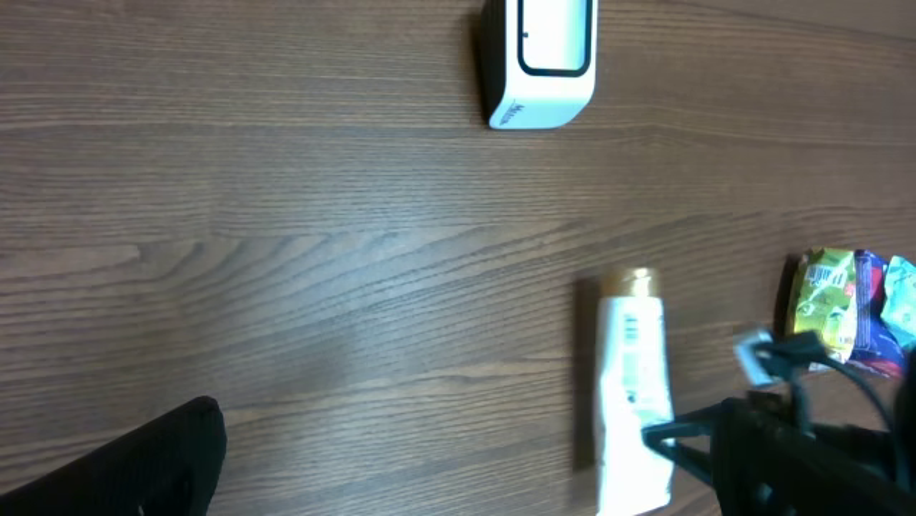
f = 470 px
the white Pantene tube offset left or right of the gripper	Right 5.6 inches.
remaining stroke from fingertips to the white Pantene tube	9.2 inches.
